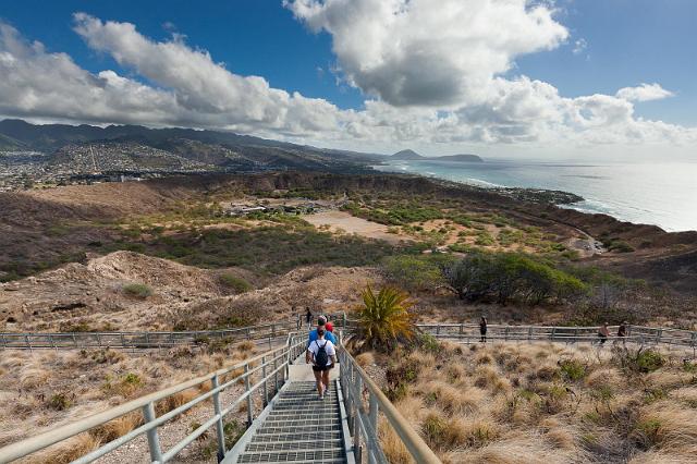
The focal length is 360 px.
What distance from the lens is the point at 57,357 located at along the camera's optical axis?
13672 mm

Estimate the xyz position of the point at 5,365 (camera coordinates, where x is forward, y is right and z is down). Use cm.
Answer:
(1275, -1227, 478)

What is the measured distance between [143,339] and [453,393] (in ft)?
46.3

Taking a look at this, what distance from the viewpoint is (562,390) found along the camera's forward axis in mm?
6836

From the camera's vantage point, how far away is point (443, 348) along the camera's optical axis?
12523mm

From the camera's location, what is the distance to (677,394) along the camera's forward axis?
5754 mm

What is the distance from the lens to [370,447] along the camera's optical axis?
9.03 ft

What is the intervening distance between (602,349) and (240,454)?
13.6 meters

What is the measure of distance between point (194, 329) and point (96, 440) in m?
12.5

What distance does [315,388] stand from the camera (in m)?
8.38

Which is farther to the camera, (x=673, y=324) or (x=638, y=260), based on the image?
(x=638, y=260)

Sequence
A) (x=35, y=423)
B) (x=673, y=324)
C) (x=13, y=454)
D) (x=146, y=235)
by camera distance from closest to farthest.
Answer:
1. (x=13, y=454)
2. (x=35, y=423)
3. (x=673, y=324)
4. (x=146, y=235)

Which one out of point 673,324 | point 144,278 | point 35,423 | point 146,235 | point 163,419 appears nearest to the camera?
point 163,419

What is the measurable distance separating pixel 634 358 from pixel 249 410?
9049 millimetres

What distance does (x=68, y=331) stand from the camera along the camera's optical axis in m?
17.8

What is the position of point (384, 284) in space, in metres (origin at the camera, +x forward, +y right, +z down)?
(23.83, 2.44, 3.54)

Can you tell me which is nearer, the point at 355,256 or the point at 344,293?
the point at 344,293

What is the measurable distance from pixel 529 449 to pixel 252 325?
1583cm

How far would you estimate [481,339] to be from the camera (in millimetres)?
14312

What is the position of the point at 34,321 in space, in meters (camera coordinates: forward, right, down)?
(20.64, -18.23, 5.21)

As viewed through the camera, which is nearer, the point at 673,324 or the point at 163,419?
the point at 163,419

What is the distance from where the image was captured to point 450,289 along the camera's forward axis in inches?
931

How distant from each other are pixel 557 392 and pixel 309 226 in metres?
56.2
